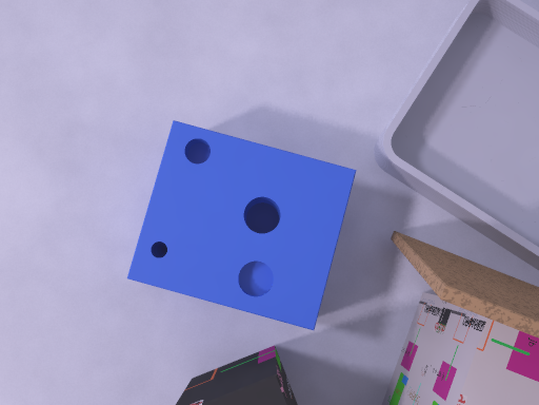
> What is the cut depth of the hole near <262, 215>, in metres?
About 0.03m
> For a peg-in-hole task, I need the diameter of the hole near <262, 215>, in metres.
About 0.02m
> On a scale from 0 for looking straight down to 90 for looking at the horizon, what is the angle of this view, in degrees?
About 5 deg
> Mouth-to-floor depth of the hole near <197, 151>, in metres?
About 0.01m
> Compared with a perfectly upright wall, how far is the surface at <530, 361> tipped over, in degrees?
About 90 deg
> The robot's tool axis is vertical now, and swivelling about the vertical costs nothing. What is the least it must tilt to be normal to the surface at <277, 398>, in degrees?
About 1 deg
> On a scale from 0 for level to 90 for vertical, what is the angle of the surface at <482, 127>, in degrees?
About 0 deg
